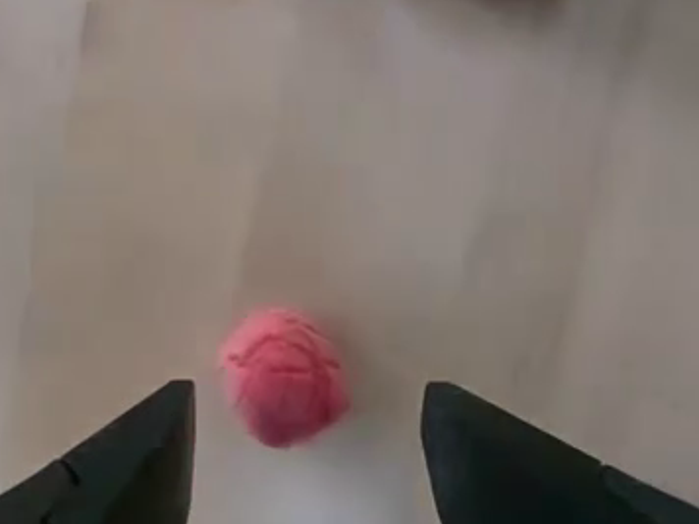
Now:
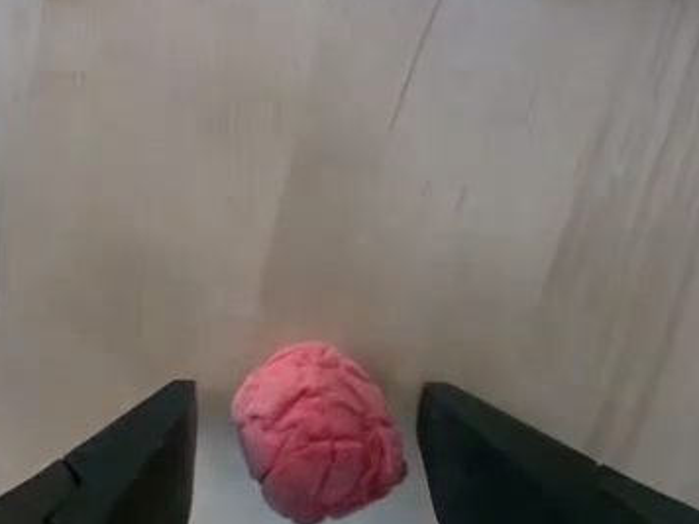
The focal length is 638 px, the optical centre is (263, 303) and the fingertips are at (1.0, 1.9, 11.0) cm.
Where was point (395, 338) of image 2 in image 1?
[344, 306]
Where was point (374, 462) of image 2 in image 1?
[322, 392]
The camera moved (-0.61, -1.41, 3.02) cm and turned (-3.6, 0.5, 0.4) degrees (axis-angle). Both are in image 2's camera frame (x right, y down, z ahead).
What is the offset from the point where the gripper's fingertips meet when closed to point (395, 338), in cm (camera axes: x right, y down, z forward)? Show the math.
Same point in image 1: (344, 306)
Lens distortion: small
Corrected for the turn = (344, 306) rotated by (3.6, -0.5, -0.4) degrees = (338, 265)
Parallax in y = 265 − 338 = -73 px
Pixels from centre = 265 − 303 = -38 px
Depth = (focal length × move down − pixels from centre × move ahead) / parallax = (638 × (-1.41) − (-38) × 3.02) / (-73) = (-899.58 − (-114.76)) / (-73) = -784.82 / (-73) = 10.8 cm
Right of the camera = (x − centre x) × depth / focal length = (395 − 263) × 10.8 / 638 = 2.2 cm
Down from the camera = (y − centre y) × depth / focal length = (338 − 303) × 10.8 / 638 = 0.6 cm
Offset = (right, down, depth) − fingertips = (2.2, 0.6, 10.8) − (1.0, 1.9, 11.0) = (1.2, -1.3, -0.2) cm
Between the fingers? maybe
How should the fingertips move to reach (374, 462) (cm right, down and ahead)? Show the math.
Same point in image 1: (322, 392)
Lens distortion: small
Corrected for the turn = (322, 392) rotated by (3.6, -0.5, -0.4) degrees = (316, 351)
Parallax in y = 351 − 462 = -111 px
Pixels from centre = 351 − 303 = 48 px
Depth = (focal length × move down − pixels from centre × move ahead) / parallax = (638 × (-1.41) − 48 × 3.02) / (-111) = (-899.58 − 144.96) / (-111) = -1044.54 / (-111) = 9.4 cm
Right of the camera = (x − centre x) × depth / focal length = (374 − 263) × 9.4 / 638 = 1.6 cm
Down from the camera = (y − centre y) × depth / focal length = (462 − 303) × 9.4 / 638 = 2.3 cm
Offset = (right, down, depth) − fingertips = (1.6, 2.3, 9.4) − (1.0, 1.9, 11.0) = (0.6, 0.4, -1.6) cm
Between the fingers? yes
